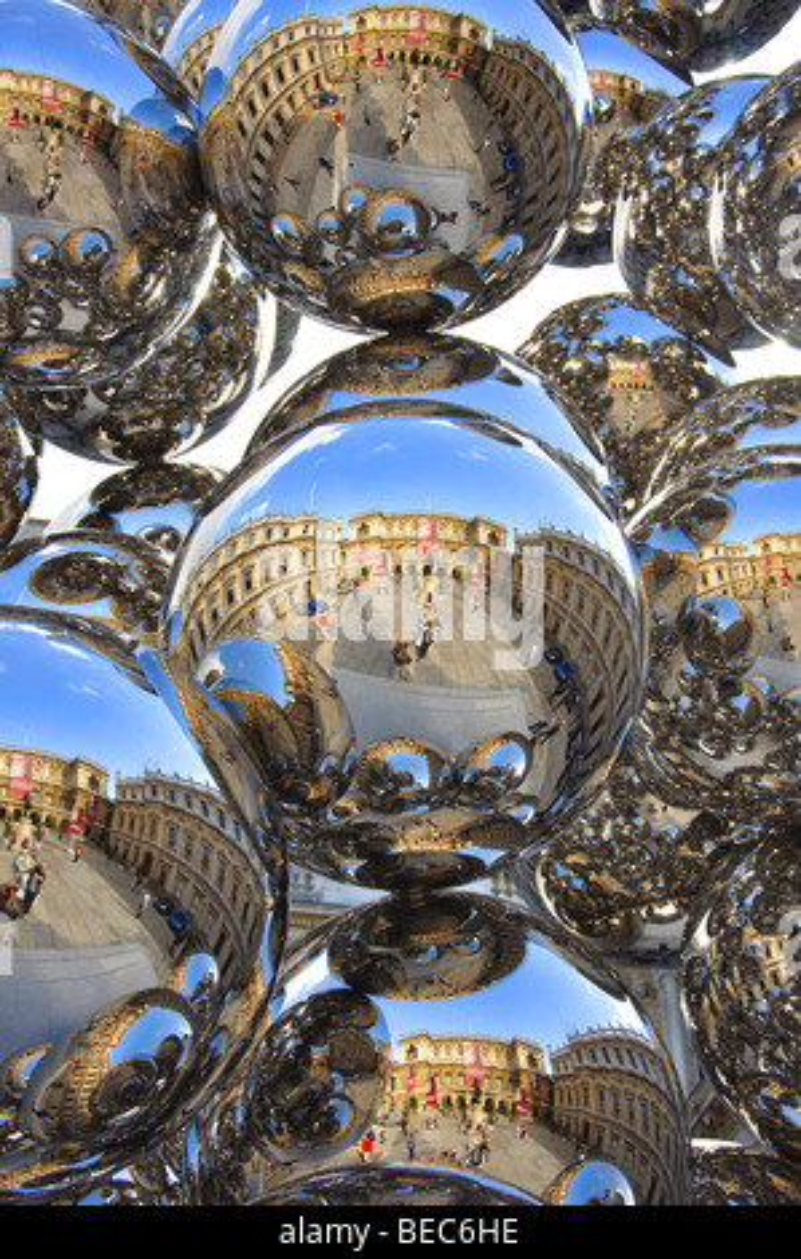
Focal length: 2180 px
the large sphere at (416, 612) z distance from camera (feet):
13.4
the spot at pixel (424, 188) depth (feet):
14.0
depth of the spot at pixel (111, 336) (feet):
15.2
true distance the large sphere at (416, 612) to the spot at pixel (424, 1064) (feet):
3.0
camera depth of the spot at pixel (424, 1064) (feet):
14.1
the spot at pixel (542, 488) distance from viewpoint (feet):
14.0
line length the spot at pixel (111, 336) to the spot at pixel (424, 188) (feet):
2.6
